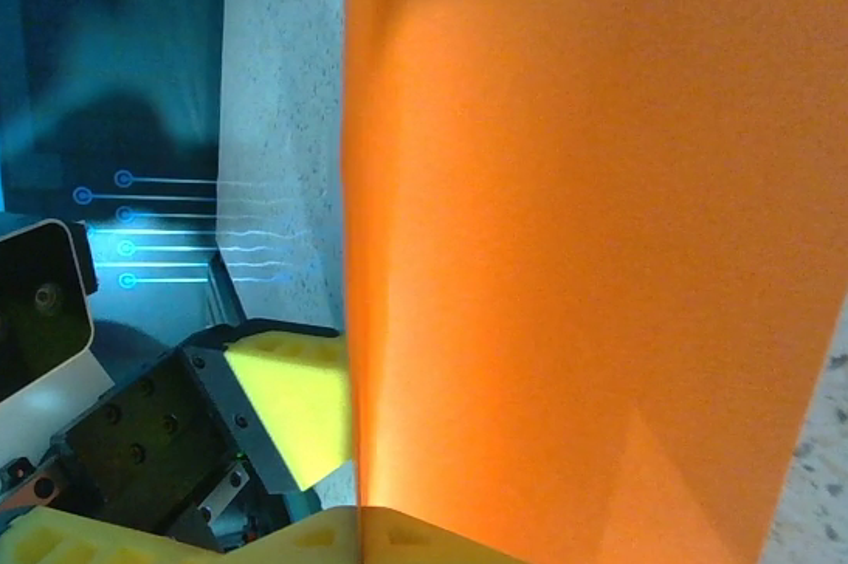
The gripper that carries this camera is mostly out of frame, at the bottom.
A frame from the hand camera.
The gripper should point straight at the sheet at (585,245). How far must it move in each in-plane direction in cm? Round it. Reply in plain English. 4 cm to the right and 3 cm up, then it's aligned.
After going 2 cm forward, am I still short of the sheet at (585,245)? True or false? true
